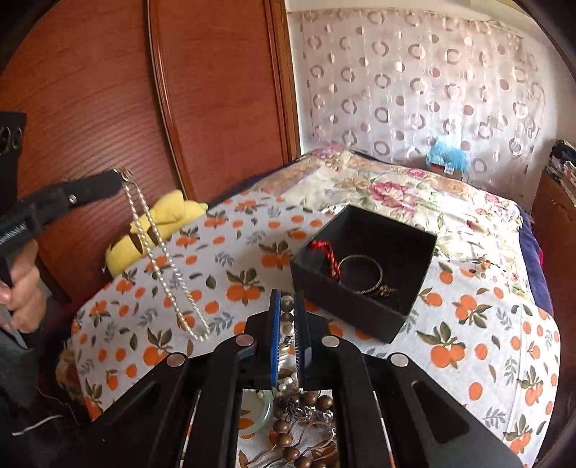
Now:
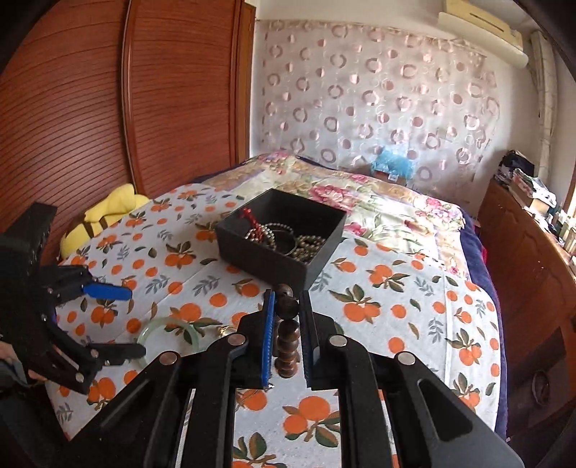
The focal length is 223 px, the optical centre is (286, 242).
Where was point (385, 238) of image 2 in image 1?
[449, 241]
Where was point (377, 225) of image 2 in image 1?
[440, 226]
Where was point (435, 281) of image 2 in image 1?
[513, 311]
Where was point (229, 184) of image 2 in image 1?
[285, 184]
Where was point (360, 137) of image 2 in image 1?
[412, 128]
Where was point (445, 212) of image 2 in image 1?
[503, 210]
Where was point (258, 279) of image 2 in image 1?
[341, 320]
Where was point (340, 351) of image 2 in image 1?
on the gripper
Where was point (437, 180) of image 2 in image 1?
[492, 173]
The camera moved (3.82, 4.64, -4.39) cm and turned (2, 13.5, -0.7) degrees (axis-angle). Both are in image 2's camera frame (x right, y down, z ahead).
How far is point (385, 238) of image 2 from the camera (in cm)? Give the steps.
In image 1: (449, 241)
Lens distortion: too large to triangulate
Depth ≈ 83.3 cm
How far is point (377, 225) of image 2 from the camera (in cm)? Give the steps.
In image 1: (440, 226)
Lens distortion: too large to triangulate
Depth ≈ 91.4 cm
